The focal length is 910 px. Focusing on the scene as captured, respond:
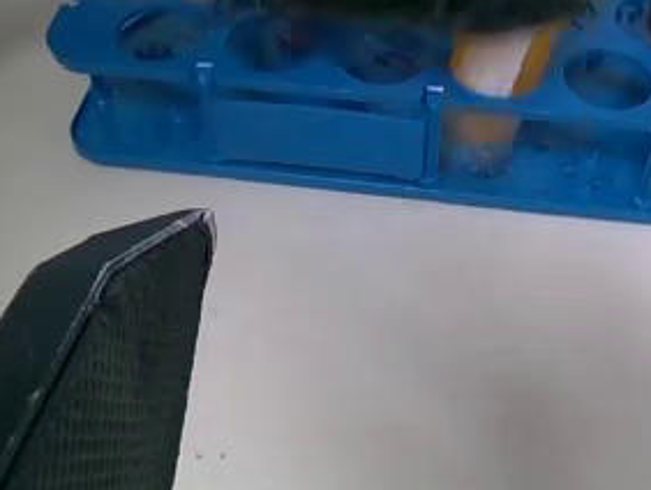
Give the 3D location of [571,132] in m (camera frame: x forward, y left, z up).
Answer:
(0.287, -0.080, 0.036)

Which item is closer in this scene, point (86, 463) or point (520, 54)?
point (86, 463)

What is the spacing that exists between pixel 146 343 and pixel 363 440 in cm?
16.8

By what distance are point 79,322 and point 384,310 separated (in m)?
0.20

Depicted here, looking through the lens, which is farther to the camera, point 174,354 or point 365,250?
point 365,250

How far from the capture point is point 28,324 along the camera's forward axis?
73 millimetres

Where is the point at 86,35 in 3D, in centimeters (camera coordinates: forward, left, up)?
(28.1, 7.1, 6.3)

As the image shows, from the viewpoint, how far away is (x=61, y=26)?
285 mm

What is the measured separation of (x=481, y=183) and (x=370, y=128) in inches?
1.66

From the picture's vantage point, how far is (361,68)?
271mm

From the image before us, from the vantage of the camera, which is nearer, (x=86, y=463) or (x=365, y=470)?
(x=86, y=463)

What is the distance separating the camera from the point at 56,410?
0.07 meters

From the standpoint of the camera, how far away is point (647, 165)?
268 millimetres

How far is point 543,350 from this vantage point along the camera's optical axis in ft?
0.85

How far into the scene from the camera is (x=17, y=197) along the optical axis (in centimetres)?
30.4

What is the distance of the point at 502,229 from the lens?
28.8cm
